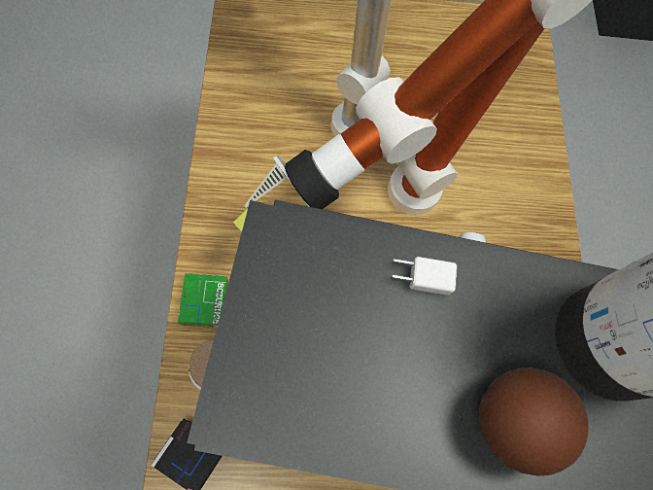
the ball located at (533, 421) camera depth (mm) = 317
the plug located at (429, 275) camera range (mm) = 396
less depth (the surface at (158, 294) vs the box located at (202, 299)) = box located at (202, 299)
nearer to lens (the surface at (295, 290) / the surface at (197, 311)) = surface at (295, 290)
